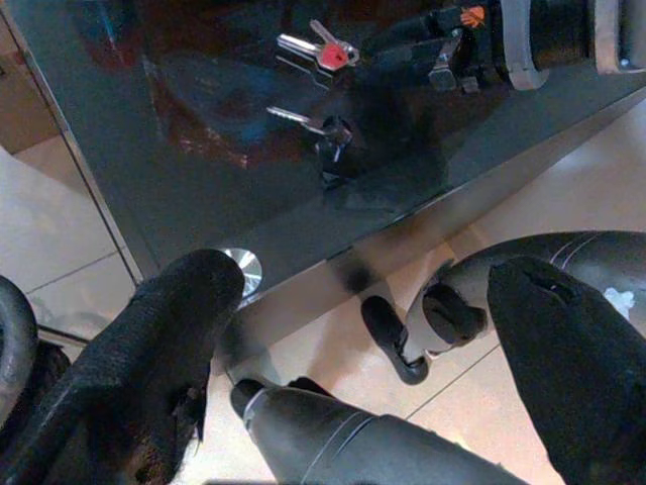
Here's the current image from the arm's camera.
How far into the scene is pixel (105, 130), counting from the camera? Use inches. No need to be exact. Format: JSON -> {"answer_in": 9}
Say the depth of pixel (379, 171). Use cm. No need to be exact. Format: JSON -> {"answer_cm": 26}
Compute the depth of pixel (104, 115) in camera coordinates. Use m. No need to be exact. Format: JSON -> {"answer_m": 0.24}
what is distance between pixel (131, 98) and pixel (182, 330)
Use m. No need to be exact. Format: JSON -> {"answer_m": 0.22}
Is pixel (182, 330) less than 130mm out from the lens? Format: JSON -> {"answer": true}
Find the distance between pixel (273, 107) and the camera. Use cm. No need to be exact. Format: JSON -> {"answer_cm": 26}
